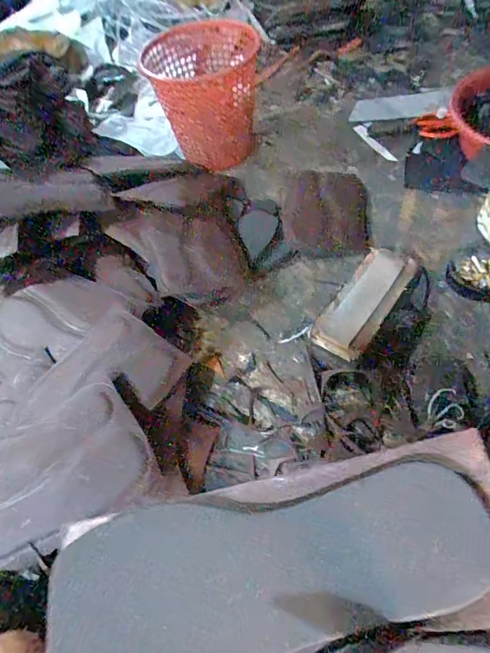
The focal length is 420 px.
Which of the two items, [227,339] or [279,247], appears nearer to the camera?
[227,339]

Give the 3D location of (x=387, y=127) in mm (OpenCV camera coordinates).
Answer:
(373, -521, 1100)

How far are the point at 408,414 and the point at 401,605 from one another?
429 mm

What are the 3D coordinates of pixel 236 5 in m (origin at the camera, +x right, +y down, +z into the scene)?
(-0.033, -1.215, 1.588)

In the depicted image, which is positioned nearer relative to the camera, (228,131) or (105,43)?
(228,131)

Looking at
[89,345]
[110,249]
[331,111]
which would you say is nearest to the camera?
[89,345]

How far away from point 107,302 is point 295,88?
0.829 meters

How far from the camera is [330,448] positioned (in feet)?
1.942

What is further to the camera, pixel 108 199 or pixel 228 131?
pixel 228 131

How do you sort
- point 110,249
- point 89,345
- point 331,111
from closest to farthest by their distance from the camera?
1. point 89,345
2. point 110,249
3. point 331,111

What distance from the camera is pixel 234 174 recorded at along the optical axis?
0.991 m

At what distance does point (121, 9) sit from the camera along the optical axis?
140.8cm

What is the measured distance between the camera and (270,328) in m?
0.736

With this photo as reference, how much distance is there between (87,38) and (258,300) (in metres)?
1.259

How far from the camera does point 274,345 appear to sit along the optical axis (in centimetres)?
70.8

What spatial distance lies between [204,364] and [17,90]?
748mm

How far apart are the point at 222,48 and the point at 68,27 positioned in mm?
790

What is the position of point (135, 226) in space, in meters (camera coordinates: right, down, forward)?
(-0.214, -0.197, 0.822)

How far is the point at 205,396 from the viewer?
0.666 metres

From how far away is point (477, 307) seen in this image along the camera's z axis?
68.1 centimetres

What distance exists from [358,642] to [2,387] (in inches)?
26.04

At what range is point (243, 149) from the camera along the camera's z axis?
0.966 metres

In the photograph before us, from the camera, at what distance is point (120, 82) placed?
1.343 m
